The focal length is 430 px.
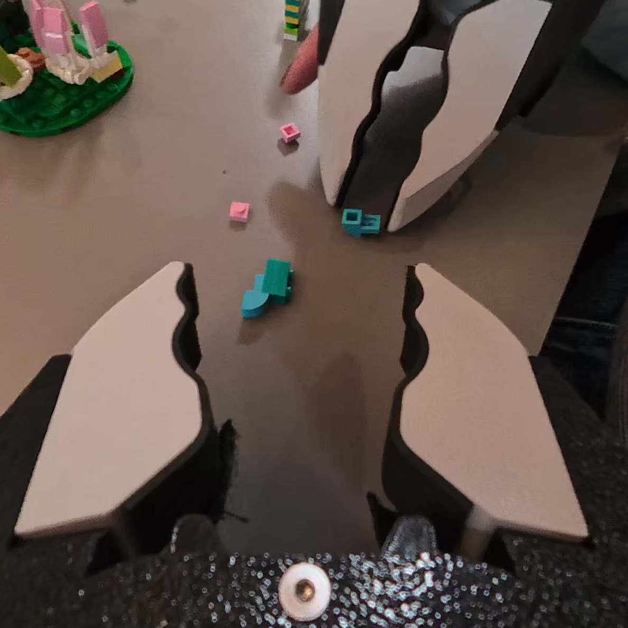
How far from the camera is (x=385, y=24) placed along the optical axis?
0.150 metres

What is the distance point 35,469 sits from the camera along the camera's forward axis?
0.066 meters

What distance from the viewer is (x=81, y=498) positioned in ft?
0.206

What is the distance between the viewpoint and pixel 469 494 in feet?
0.217

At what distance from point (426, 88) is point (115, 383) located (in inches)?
9.05

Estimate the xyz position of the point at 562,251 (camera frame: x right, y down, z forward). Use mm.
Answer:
(112, -29, 194)

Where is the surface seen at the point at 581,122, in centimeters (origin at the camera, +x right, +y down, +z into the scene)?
(14.4, -10.5, 23.1)

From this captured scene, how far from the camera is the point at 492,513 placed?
64mm

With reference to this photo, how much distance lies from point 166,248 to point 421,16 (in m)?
0.131

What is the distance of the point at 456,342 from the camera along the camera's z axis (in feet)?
0.312

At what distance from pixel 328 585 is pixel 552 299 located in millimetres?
169

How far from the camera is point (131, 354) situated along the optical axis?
0.089 m

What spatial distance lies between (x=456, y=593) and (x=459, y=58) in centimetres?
16.1

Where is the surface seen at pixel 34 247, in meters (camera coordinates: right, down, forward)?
(-0.118, -0.029, 0.174)

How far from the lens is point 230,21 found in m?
0.246

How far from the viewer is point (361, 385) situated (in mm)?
162
